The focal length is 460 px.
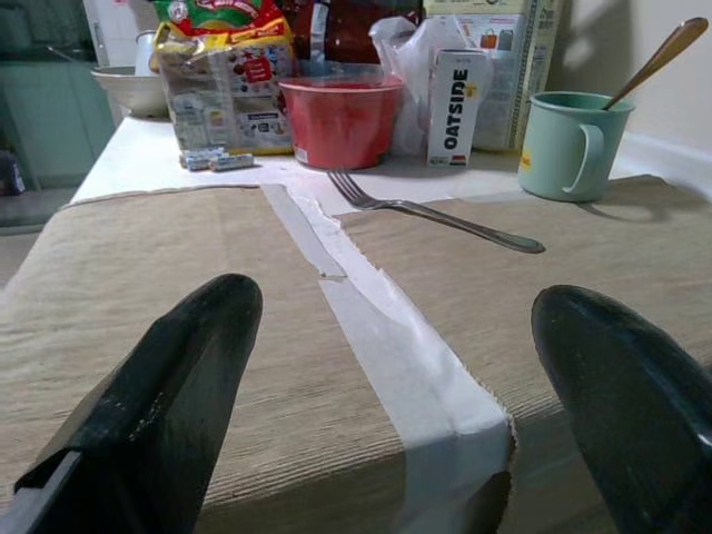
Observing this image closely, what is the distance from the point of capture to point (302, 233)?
34.0cm

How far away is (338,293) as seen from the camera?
10.53 inches

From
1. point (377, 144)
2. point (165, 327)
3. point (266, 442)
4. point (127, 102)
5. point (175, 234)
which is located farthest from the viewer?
point (127, 102)

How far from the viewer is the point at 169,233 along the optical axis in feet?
1.10

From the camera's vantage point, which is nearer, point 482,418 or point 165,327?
point 165,327

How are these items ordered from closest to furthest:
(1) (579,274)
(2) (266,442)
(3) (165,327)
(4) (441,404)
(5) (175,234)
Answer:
(3) (165,327) → (2) (266,442) → (4) (441,404) → (1) (579,274) → (5) (175,234)

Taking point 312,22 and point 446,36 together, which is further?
point 312,22

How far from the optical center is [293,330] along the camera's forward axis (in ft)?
0.77

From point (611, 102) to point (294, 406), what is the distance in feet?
1.10

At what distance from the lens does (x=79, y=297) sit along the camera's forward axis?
10.03 inches

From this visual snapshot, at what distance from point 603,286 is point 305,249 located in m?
0.19

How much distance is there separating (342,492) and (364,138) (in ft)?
1.22

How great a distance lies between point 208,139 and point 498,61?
0.34m

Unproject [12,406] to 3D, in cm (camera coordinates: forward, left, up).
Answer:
(18.3, 14.2, -5.7)

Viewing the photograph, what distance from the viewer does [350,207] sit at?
0.39 metres

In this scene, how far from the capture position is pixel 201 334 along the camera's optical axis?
0.241 ft

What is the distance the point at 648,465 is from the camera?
0.218 ft

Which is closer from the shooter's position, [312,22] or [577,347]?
[577,347]

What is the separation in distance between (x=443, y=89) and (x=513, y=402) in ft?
1.15

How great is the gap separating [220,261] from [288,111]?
0.24 m

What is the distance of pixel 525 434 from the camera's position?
0.621 ft

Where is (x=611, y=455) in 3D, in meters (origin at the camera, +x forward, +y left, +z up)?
(0.075, -0.042, -0.032)

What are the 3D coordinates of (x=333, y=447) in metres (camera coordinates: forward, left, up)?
(0.170, 0.010, -0.069)
